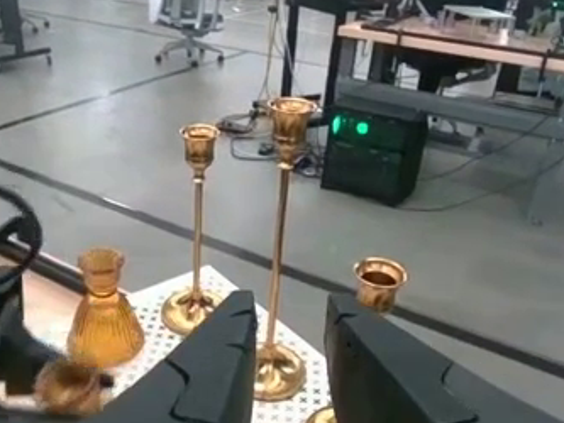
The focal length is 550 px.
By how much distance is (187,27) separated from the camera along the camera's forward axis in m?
4.944

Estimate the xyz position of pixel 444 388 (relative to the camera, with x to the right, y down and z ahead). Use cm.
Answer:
(2.0, 2.1, 6.8)

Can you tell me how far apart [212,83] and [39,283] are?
154.33 inches

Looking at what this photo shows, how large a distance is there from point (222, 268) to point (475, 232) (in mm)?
1269

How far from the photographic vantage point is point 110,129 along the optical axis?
345.1 cm

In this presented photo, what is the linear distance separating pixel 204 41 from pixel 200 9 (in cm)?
48.6

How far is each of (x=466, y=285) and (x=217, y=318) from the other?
2374 millimetres

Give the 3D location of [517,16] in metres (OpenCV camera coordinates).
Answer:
(1.240, -1.036, 3.008)

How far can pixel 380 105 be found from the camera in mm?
2852

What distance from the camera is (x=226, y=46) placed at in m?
5.307

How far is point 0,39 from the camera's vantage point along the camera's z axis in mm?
4589

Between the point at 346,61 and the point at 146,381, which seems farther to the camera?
the point at 346,61

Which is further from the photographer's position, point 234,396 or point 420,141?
point 420,141

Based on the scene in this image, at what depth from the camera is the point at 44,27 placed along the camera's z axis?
5.281 m

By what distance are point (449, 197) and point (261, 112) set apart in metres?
1.504

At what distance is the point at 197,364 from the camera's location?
72 mm

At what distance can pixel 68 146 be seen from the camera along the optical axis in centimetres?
314.8

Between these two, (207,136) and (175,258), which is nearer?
(207,136)

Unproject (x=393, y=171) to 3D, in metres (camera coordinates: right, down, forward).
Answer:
(0.554, -0.199, 2.810)

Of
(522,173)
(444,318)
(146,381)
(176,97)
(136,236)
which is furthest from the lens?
(176,97)

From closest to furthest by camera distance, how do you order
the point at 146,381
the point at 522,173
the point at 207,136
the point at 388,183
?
1. the point at 146,381
2. the point at 207,136
3. the point at 388,183
4. the point at 522,173

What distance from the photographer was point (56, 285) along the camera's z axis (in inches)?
29.93

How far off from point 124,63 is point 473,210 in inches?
132.40
